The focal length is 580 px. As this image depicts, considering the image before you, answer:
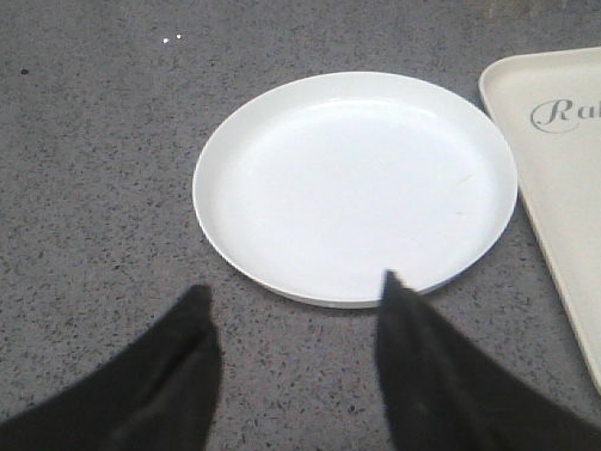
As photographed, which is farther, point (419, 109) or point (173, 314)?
point (419, 109)

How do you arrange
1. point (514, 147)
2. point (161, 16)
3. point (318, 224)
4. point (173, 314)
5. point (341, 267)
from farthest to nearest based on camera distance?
1. point (161, 16)
2. point (514, 147)
3. point (318, 224)
4. point (341, 267)
5. point (173, 314)

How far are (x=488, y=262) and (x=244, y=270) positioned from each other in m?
0.13

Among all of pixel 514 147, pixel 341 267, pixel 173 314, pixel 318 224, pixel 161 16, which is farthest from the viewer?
pixel 161 16

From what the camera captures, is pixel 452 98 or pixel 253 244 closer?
pixel 253 244

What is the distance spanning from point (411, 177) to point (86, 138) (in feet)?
0.75

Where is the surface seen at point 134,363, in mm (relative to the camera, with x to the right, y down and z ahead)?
(-24, 20, 87)

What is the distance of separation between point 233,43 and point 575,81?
26.0 cm

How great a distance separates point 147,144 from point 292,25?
0.557 ft

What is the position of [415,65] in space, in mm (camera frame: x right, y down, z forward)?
(85, -119, 431)

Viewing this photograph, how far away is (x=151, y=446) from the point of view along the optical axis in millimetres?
77

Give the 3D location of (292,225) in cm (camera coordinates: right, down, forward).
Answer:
(-0.5, 0.0, 34.0)

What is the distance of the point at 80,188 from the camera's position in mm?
378

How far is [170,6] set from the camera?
52.7cm

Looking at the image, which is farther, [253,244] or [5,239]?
[5,239]

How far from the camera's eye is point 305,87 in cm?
40.0

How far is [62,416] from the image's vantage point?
0.07 meters

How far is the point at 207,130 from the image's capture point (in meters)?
0.41

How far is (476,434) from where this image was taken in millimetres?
77

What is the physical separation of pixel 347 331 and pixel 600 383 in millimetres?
111

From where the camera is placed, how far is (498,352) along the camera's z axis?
27.5cm

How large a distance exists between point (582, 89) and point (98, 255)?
325 mm

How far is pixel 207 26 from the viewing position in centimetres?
49.6
